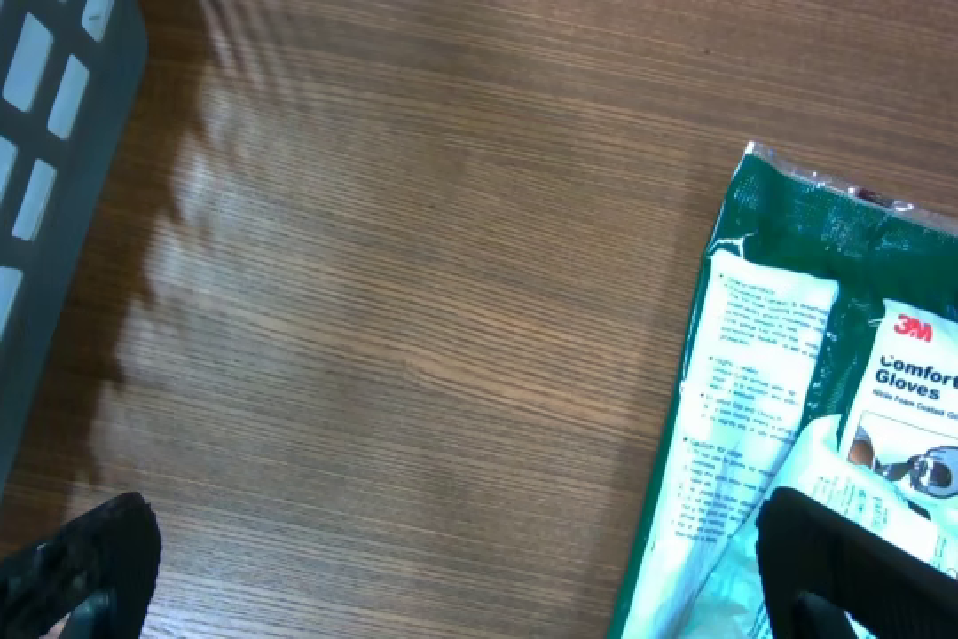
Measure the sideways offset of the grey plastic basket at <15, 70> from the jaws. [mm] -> 128 mm to the left
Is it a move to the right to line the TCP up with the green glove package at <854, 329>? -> yes
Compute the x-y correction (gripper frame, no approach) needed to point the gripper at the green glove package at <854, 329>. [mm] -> 160 mm to the right, 33 mm down
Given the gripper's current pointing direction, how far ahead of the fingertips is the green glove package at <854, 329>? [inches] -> around 5.4 in
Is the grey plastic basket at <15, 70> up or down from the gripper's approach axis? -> up
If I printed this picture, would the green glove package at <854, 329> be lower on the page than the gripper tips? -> no
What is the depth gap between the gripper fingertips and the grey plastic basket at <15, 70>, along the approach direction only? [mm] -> around 109 mm
